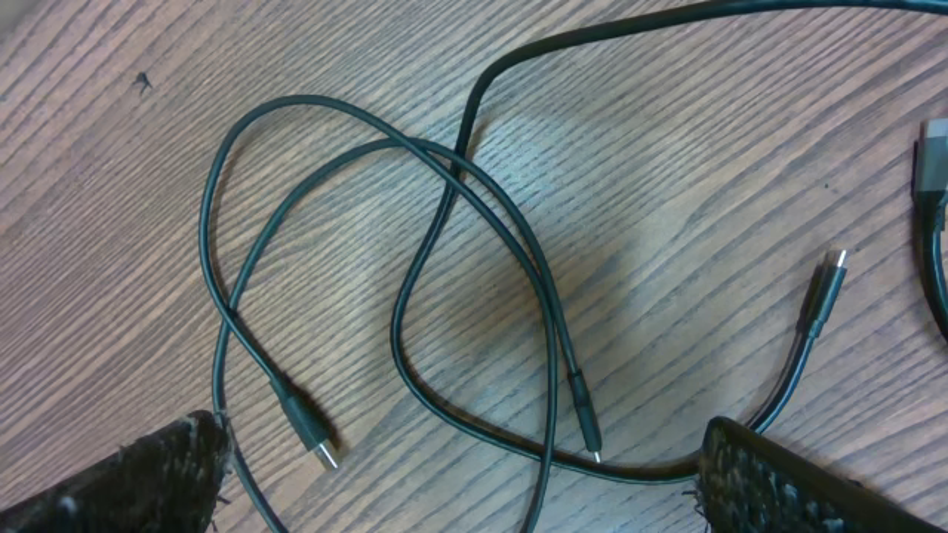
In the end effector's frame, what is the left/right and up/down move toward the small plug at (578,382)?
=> 1.8 inches to the right / 2.3 inches down.
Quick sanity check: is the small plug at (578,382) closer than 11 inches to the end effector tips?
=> Yes.
